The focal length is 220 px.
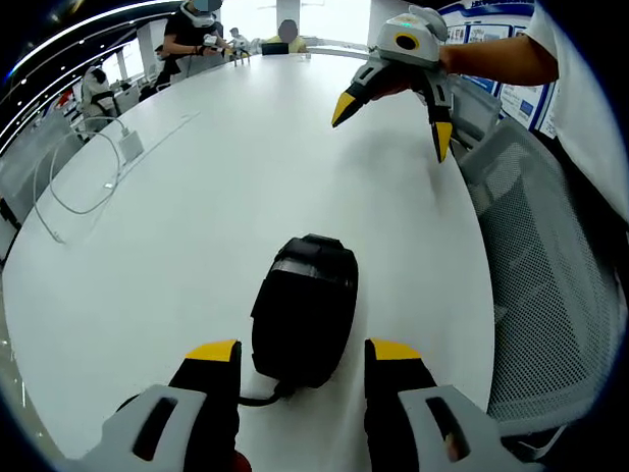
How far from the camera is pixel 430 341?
6.08 inches

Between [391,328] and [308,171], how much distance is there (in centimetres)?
20.9

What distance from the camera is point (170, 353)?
0.433ft

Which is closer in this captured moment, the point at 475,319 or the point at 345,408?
the point at 345,408

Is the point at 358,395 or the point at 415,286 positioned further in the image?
the point at 415,286

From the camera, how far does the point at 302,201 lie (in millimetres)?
240

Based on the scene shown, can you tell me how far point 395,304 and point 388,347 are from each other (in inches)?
3.49

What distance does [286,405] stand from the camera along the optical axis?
0.121 meters

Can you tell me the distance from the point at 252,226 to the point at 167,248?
0.098m

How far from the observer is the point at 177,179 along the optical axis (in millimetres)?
258

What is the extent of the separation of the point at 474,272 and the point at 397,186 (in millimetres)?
150

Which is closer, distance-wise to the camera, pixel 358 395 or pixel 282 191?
pixel 358 395

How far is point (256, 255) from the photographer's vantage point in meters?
0.195

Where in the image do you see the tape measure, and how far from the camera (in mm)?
(307, 306), 87 mm

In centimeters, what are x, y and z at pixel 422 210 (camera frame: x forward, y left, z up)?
(24.5, -13.5, 3.3)

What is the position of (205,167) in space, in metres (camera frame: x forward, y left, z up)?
(0.275, 0.158, 0.100)

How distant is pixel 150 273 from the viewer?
0.567 feet

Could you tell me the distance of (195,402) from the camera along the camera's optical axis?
0.047m
